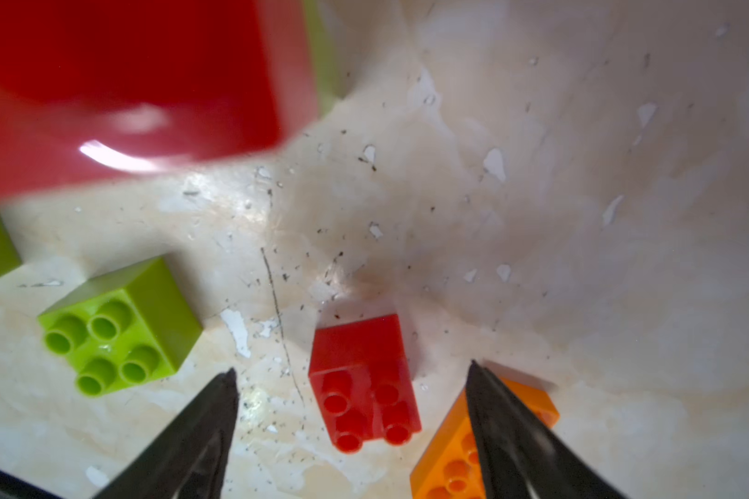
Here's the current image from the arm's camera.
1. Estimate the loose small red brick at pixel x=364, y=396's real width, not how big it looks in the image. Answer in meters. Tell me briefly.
About 0.031m, judging by the image.
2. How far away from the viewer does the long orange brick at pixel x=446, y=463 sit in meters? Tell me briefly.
Roughly 0.124m.
